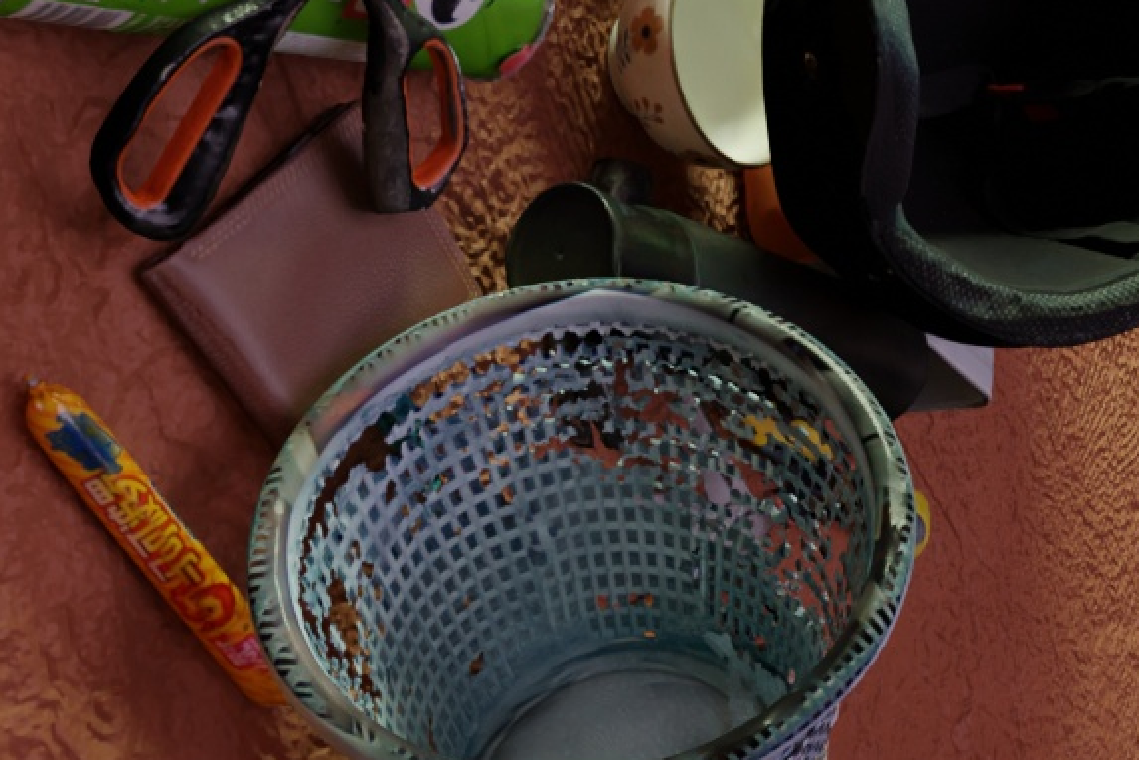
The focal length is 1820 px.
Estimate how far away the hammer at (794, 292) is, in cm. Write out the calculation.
Opposite edges: (510, 229), (977, 385)
Physical span across the view ≈ 25.0 cm
Span in the image = √((977 − 510)² + (385 − 229)²) = 492 px
Depth = focal length × physical span ÷ span in the image = 1820 × 25.0 ÷ 492 = 92.5 cm
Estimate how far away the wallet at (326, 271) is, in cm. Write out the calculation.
Opposite edges: (219, 379), (436, 210)
Physical span across the view ≈ 10.5 cm
Span in the image = √((436 − 219)² + (379 − 210)²) = 275 px
Depth = focal length × physical span ÷ span in the image = 1820 × 10.5 ÷ 275 = 69.5 cm
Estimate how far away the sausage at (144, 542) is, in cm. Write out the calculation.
Opposite edges: (28, 386), (285, 699)
Physical span across the view ≈ 14.2 cm
Span in the image = √((285 − 28)² + (699 − 386)²) = 405 px
Depth = focal length × physical span ÷ span in the image = 1820 × 14.2 ÷ 405 = 63.8 cm
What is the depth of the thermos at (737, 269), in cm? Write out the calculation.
Opposite edges: (513, 224), (935, 363)
Physical span across the view ≈ 20.0 cm
Span in the image = √((935 − 513)² + (363 − 224)²) = 444 px
Depth = focal length × physical span ÷ span in the image = 1820 × 20.0 ÷ 444 = 82.0 cm
